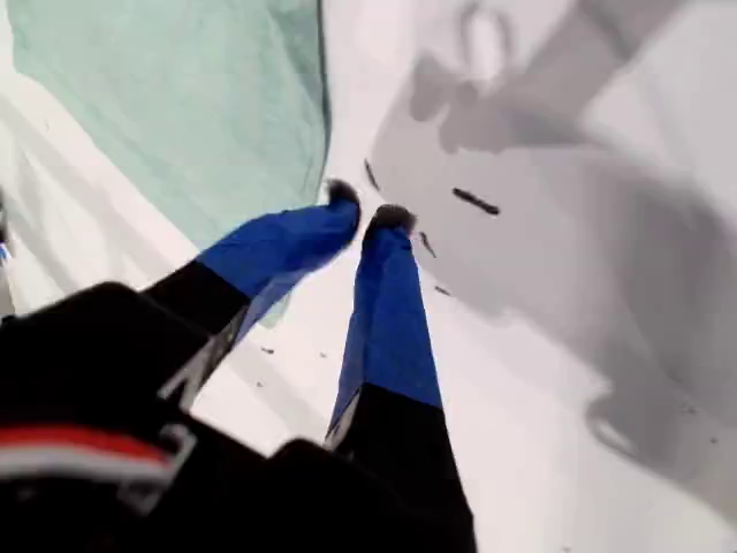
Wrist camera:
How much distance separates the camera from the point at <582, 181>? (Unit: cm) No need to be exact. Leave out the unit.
15
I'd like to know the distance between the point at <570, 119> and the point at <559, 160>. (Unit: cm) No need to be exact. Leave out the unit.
1
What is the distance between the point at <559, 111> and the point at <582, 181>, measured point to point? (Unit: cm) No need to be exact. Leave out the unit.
2
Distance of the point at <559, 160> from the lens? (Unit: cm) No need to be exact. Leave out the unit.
15
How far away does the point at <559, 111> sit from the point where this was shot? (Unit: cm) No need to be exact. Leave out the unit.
15
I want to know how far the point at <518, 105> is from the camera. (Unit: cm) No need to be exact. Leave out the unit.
15
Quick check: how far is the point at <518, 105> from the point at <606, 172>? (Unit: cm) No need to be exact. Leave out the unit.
3
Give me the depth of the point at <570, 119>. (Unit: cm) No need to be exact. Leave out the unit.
15
